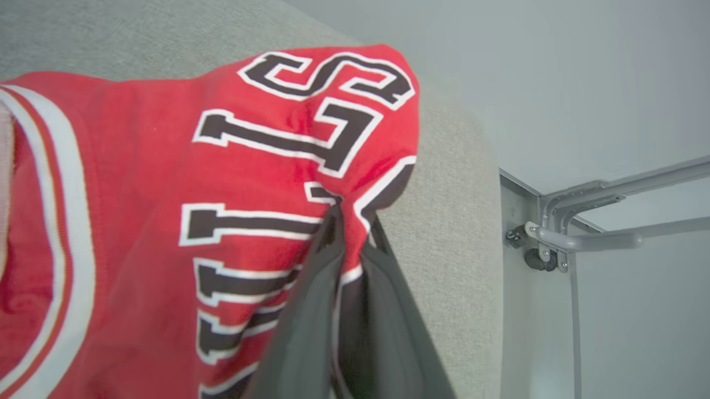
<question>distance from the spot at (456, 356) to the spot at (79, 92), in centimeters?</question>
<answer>About 31.2 cm.</answer>
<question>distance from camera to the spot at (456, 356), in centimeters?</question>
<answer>About 21.3 cm.</answer>
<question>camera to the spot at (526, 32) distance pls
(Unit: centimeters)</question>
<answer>About 45.5 cm.</answer>
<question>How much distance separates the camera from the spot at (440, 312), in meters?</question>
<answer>About 0.216 m.</answer>
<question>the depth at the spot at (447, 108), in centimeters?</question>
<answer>About 30.0 cm.</answer>
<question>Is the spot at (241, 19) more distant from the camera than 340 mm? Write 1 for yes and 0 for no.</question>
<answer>0</answer>
